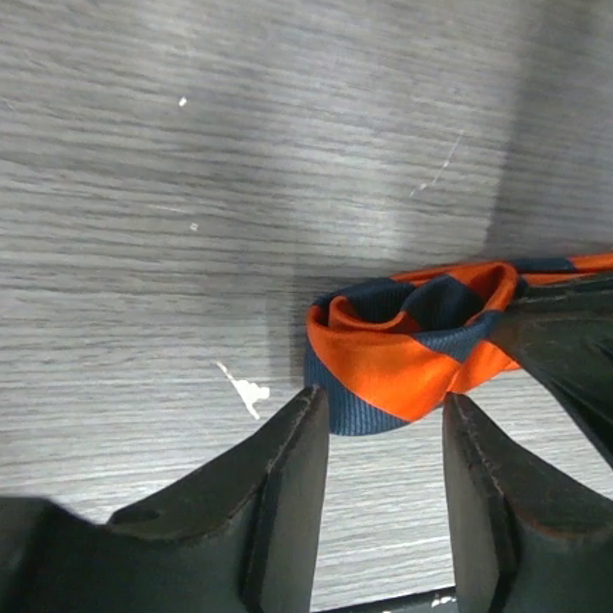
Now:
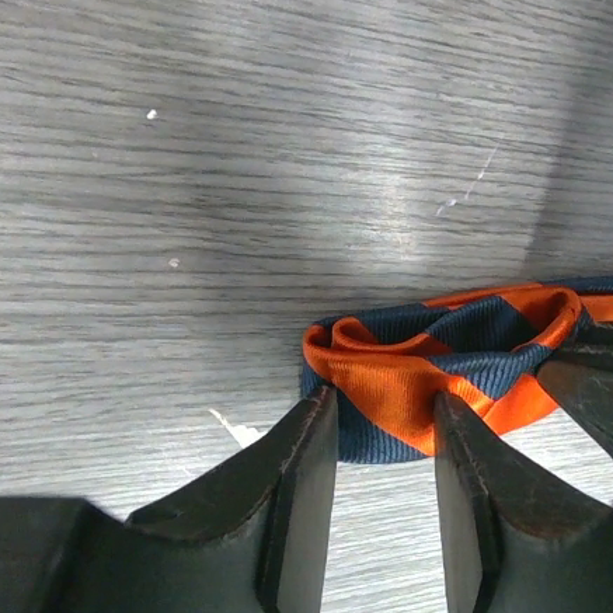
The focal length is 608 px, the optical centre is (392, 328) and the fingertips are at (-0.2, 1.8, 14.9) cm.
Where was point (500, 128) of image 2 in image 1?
[459, 125]
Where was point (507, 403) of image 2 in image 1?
[470, 363]
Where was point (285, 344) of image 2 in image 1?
[283, 305]
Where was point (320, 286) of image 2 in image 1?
[314, 255]
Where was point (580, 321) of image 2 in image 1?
[519, 286]
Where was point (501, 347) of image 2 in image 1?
[459, 318]
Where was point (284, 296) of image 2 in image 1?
[283, 262]
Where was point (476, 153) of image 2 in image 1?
[440, 146]
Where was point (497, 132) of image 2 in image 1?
[457, 129]
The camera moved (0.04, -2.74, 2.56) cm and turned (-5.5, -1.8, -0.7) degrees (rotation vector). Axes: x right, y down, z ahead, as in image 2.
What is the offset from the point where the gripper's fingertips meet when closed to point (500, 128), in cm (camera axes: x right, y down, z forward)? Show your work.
Same point in image 1: (459, 125)
Lens distortion: small
Corrected for the turn = (459, 125) rotated by (5.5, 1.8, 0.7) degrees = (484, 58)
Parallax in y = 58 - 128 = -70 px
Pixels from centre = 58 - 328 = -270 px
Depth = (focal length * move down - pixels from centre * move ahead) / parallax = (608 * (-2.74) - (-270) * 2.56) / (-70) = (-1665.92 - (-691.2)) / (-70) = -974.72 / (-70) = 13.9 cm
Right of the camera = (x - centre x) * depth / focal length = (500 - 392) * 13.9 / 608 = 2.5 cm
Down from the camera = (y - centre y) * depth / focal length = (128 - 328) * 13.9 / 608 = -4.6 cm
Offset = (right, down, depth) - fingertips = (2.5, -4.6, 13.9) - (-0.2, 1.8, 14.9) = (2.7, -6.4, -1.0) cm
Would the fingertips close on that exact spot? no
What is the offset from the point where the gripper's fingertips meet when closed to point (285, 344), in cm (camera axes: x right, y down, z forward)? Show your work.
Same point in image 1: (283, 305)
Lens distortion: small
Corrected for the turn = (283, 305) rotated by (5.5, 1.8, 0.7) degrees = (302, 245)
Parallax in y = 245 - 344 = -99 px
Pixels from centre = 245 - 328 = -83 px
Depth = (focal length * move down - pixels from centre * move ahead) / parallax = (608 * (-2.74) - (-83) * 2.56) / (-99) = (-1665.92 - (-212.48)) / (-99) = -1453.44 / (-99) = 14.7 cm
Right of the camera = (x - centre x) * depth / focal length = (285 - 392) * 14.7 / 608 = -2.6 cm
Down from the camera = (y - centre y) * depth / focal length = (344 - 328) * 14.7 / 608 = 0.4 cm
Offset = (right, down, depth) - fingertips = (-2.6, 0.4, 14.7) - (-0.2, 1.8, 14.9) = (-2.4, -1.4, -0.2) cm
Would the fingertips close on that exact spot? maybe
